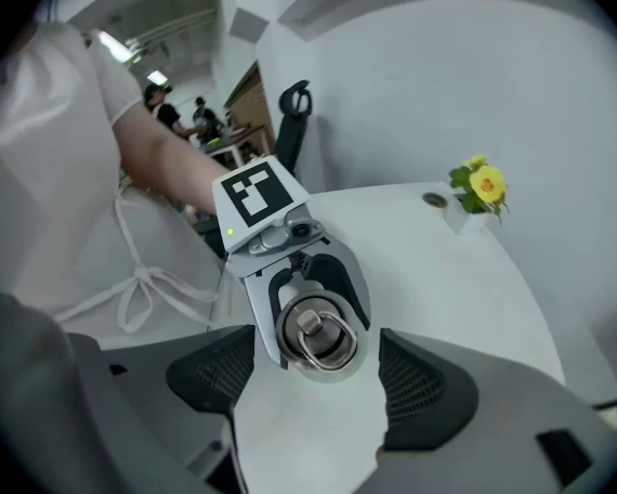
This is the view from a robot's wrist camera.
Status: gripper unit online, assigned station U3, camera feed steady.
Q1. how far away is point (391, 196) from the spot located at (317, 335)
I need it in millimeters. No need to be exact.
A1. 411 mm

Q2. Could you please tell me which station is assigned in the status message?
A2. Station U3.

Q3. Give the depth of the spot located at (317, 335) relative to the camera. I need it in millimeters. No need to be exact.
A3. 89 mm

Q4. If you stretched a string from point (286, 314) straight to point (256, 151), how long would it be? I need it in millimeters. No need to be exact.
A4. 3513 mm

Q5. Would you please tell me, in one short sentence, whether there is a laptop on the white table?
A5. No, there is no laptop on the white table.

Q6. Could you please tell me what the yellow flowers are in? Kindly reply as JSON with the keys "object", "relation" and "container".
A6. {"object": "yellow flowers", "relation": "in", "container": "white pot"}

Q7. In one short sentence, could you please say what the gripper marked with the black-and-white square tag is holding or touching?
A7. It is holding a round, silvery object with a metal ring on top.

